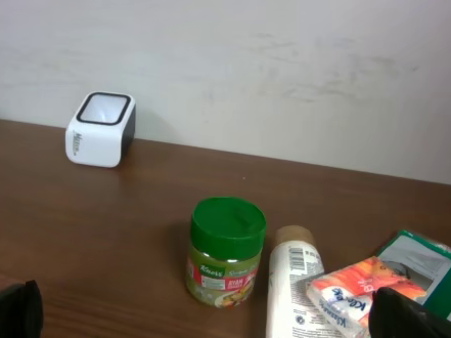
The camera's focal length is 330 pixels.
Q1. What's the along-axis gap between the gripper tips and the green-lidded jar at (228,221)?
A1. 17.5 cm.

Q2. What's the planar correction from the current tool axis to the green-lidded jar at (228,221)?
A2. Right by 2.6 cm, down by 7.8 cm.

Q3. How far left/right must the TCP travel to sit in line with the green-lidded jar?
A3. Right by 2.6 cm.

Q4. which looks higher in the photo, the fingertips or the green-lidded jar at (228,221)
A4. The green-lidded jar at (228,221).

